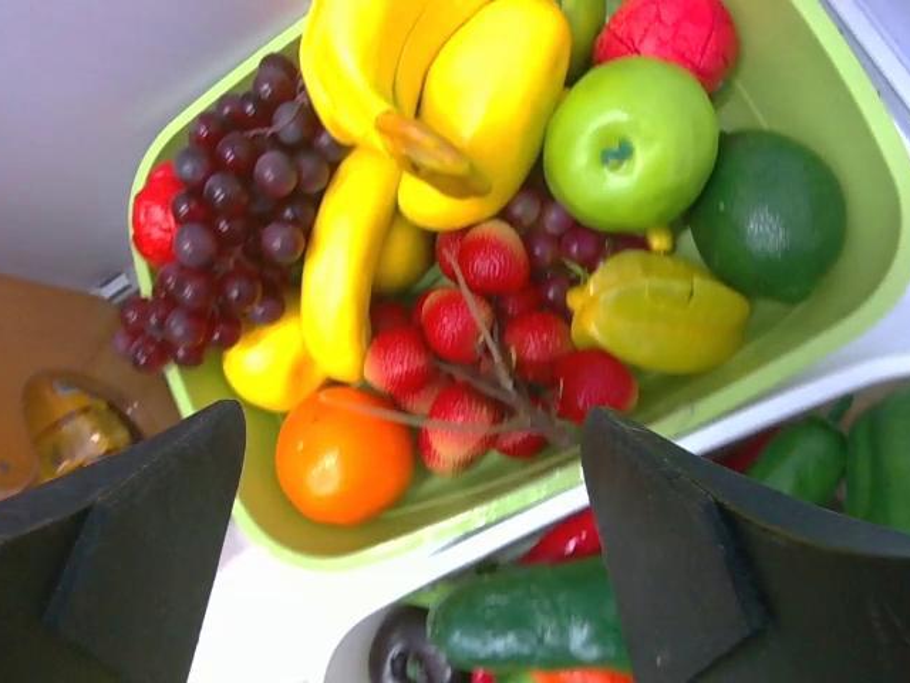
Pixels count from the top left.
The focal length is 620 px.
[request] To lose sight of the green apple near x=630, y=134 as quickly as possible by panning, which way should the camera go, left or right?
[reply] left
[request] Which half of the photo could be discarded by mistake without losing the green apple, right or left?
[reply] left
